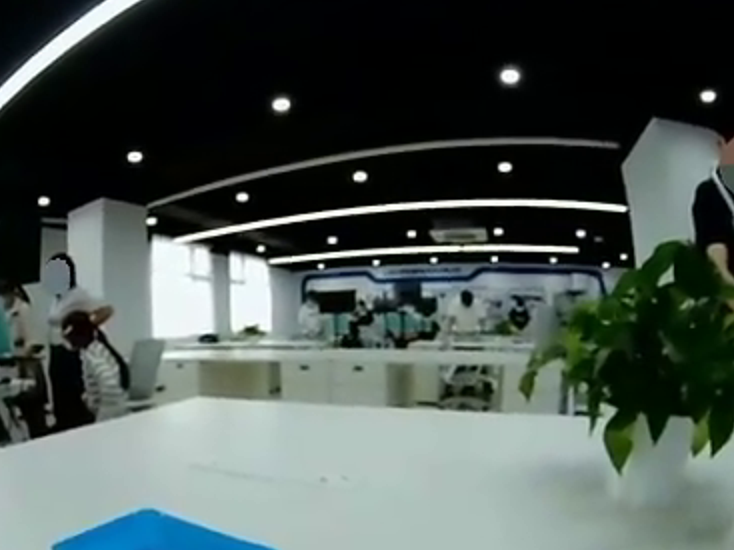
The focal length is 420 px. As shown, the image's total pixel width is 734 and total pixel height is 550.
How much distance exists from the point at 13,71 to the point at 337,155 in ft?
9.187

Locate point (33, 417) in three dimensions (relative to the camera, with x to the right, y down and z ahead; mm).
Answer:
(-2089, 809, 1939)

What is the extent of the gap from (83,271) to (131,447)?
12.166 ft

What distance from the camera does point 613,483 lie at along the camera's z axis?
0.531 m

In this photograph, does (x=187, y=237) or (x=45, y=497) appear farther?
(x=187, y=237)

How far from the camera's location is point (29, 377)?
1785 millimetres

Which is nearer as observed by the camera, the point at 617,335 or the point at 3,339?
the point at 617,335

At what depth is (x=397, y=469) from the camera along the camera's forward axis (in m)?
0.637

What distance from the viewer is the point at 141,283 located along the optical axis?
397.0 centimetres

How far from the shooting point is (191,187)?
415.9 centimetres

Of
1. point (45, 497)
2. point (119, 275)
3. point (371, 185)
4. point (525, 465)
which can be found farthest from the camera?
point (371, 185)

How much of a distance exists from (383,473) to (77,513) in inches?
18.22

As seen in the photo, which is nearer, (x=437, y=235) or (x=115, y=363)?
(x=115, y=363)

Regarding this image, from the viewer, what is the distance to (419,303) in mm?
5242

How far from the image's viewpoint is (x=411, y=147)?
373.6 centimetres

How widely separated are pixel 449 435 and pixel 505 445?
0.137 m

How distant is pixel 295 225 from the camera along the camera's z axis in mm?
5566

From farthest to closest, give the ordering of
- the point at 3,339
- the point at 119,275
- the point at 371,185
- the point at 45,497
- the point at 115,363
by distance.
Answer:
the point at 371,185, the point at 119,275, the point at 115,363, the point at 3,339, the point at 45,497

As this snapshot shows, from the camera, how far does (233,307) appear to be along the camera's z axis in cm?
506.8

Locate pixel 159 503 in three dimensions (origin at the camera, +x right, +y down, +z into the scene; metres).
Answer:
(-0.268, 0.296, 0.446)

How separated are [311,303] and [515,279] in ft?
8.640

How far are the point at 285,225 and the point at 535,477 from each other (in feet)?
17.239

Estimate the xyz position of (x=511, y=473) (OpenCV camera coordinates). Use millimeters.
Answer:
(251, 300, 610)
